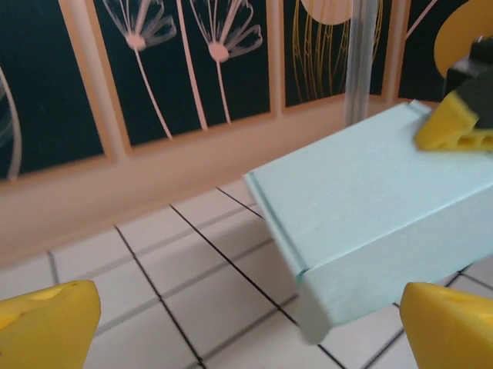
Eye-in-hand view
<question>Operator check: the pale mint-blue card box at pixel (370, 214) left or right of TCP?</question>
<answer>right</answer>
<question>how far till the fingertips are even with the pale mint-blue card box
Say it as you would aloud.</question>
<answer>nine centimetres</answer>
